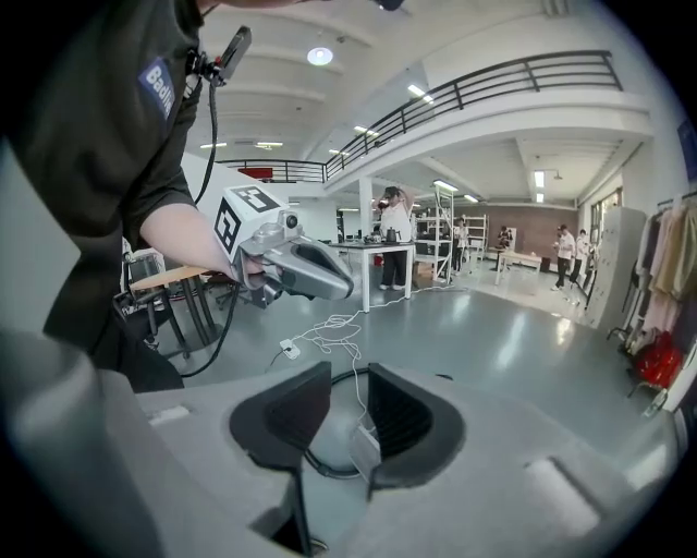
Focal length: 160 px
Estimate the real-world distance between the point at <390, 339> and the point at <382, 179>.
4.44 m.
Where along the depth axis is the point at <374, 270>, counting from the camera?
3.49 m.
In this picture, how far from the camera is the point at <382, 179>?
4.16 m.
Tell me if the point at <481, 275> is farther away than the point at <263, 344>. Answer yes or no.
Yes.
